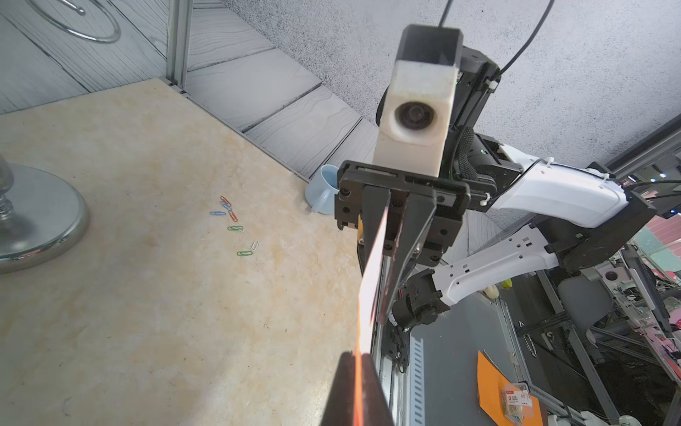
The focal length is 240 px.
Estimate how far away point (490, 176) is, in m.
0.25
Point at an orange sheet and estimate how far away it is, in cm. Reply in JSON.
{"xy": [493, 380], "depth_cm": 64.0}
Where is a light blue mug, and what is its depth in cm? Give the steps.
Pixel: (320, 191)
Opposite edges: (317, 212), (327, 164)
Span in pixels = √((327 − 317)² + (212 − 164)²) = 49 px
Physical span ≈ 12.1 cm
Distance = focal length × physical span ÷ span in pixels = 240 × 12.1 ÷ 49 = 59.3 cm
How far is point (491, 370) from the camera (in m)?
0.66
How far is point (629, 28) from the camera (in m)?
0.45
